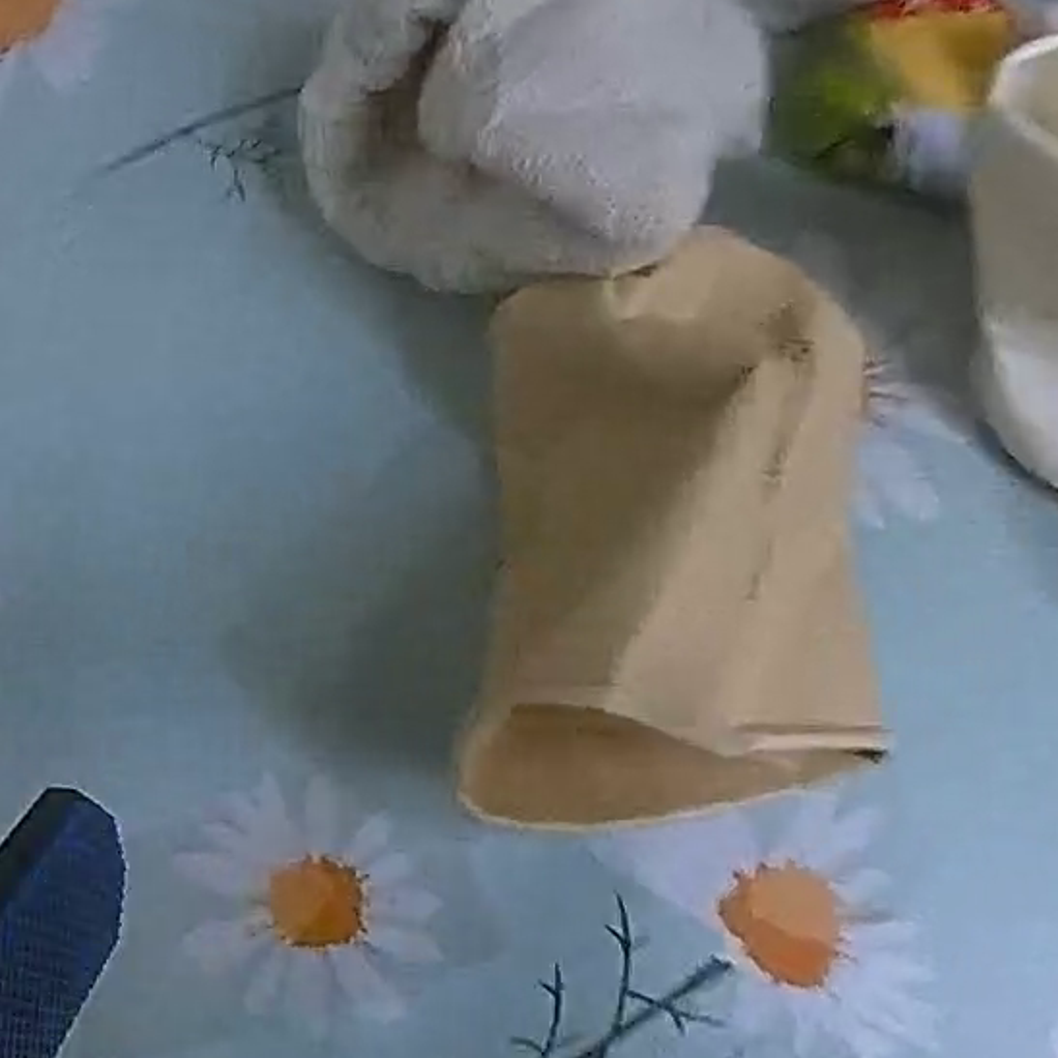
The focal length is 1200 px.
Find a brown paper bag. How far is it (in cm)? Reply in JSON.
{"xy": [683, 650], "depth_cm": 14.0}
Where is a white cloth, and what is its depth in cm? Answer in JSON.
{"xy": [523, 101], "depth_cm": 16.6}
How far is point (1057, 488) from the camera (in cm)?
22.0
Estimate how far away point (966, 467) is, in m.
0.219
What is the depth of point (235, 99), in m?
0.227
